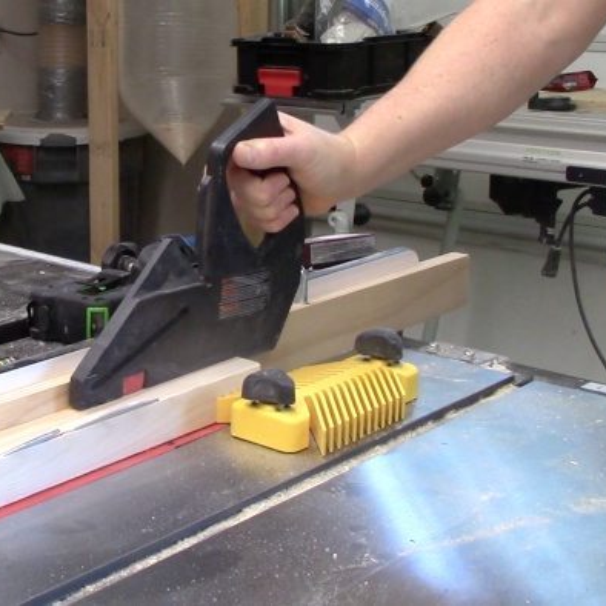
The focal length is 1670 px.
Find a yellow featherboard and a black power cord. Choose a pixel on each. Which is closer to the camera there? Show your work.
Yellow featherboard: at (326, 405), depth: about 159.8 cm
Black power cord: at (574, 273), depth: about 287.1 cm
Depths: 159.8 < 287.1
Closer to the camera: yellow featherboard
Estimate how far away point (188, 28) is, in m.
3.25
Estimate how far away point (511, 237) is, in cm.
301.0
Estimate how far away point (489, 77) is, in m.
1.67
